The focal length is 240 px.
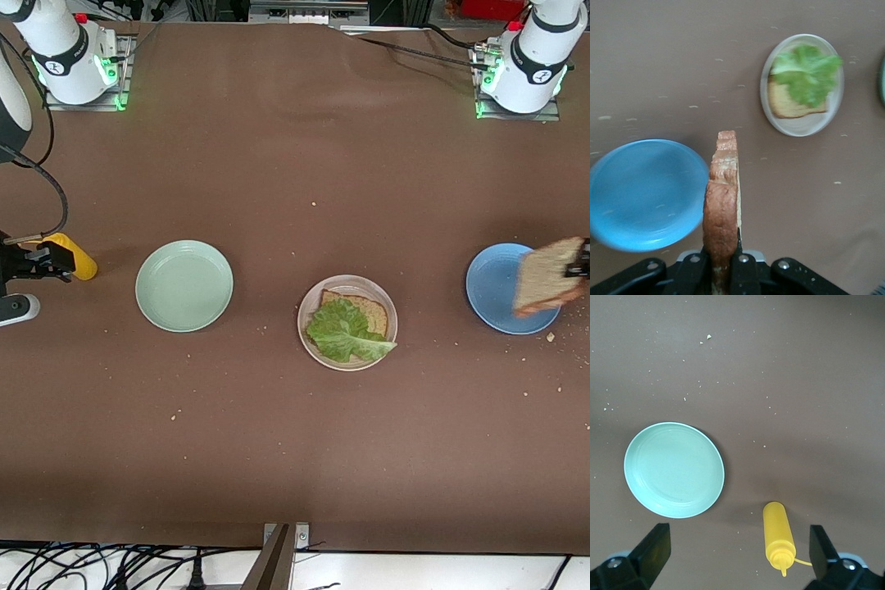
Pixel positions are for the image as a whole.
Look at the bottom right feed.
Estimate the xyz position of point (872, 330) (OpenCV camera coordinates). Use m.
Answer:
(0.242, -0.200, 0.403)

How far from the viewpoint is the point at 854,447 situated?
451 millimetres

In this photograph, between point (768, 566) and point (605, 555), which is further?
point (605, 555)

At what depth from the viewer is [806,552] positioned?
51.4 centimetres

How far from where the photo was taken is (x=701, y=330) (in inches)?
17.20

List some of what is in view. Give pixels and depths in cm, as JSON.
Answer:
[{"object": "yellow bottle", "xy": [780, 536], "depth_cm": 37.6}, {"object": "mint-green plate", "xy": [674, 469], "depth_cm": 49.8}]

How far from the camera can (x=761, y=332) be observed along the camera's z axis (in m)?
0.425

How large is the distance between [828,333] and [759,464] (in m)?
0.276

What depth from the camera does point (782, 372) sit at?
1.432 ft

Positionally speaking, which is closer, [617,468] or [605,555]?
[617,468]

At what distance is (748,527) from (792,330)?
1.327ft

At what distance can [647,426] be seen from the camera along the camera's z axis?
0.488 meters

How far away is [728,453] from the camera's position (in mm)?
483

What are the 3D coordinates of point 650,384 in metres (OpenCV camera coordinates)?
(-0.165, -0.111, 0.469)

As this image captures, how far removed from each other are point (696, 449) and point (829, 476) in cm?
27.4

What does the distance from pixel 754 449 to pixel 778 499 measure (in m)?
0.119

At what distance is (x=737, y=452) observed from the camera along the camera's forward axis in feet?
1.575

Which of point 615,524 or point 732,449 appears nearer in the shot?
point 732,449
